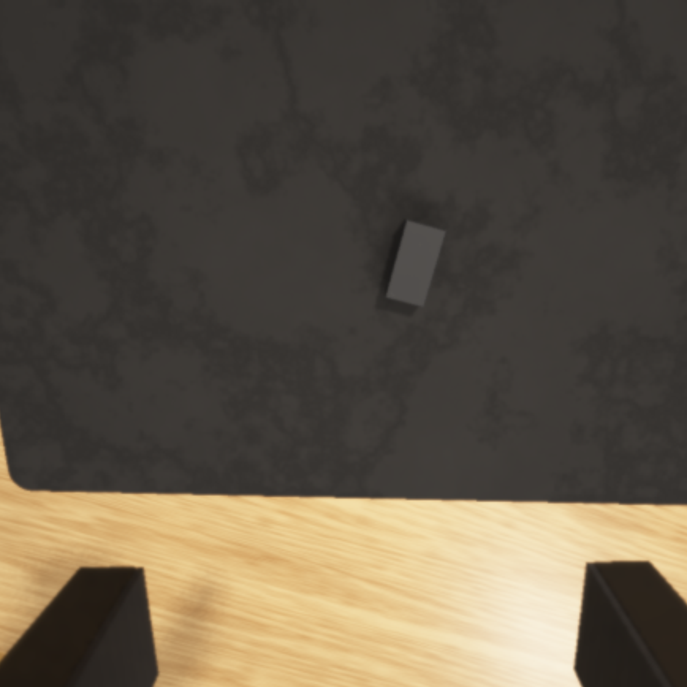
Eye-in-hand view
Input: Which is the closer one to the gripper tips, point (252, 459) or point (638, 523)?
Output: point (252, 459)
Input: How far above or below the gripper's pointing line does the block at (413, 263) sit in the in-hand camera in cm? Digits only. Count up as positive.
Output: 2.3
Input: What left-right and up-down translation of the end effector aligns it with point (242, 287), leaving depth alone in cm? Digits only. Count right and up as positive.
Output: (-7.8, 0.6)
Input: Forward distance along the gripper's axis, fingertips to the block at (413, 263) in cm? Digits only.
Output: 29.4
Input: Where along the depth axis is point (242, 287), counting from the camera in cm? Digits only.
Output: 38.4
